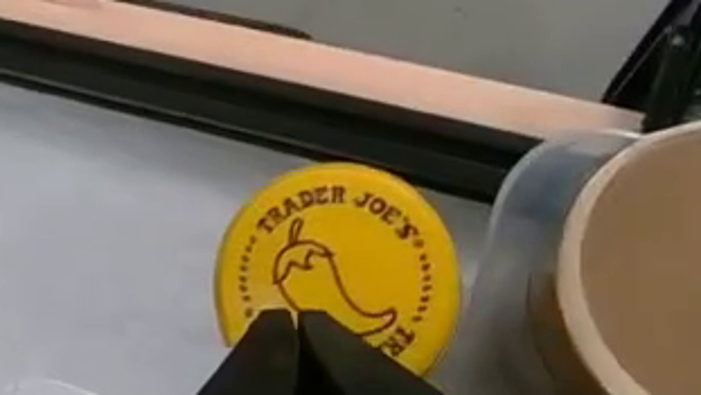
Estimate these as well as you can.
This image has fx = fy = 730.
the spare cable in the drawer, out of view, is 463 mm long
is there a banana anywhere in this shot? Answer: no, no banana
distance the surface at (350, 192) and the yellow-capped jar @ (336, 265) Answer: around 1.5 cm
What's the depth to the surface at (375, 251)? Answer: around 14.6 cm
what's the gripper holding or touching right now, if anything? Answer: it doesn't clearly hold anything, its black tips are just in front of the lower part of the round yellow lid.
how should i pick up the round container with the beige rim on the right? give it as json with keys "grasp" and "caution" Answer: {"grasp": "grip it gently around the outside, below the rim", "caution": "keep it upright and don't bump the things next to it"}
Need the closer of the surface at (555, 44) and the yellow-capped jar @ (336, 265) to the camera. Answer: the yellow-capped jar @ (336, 265)
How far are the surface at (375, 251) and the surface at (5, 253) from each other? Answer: around 18.0 cm
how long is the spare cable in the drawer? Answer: 463 mm
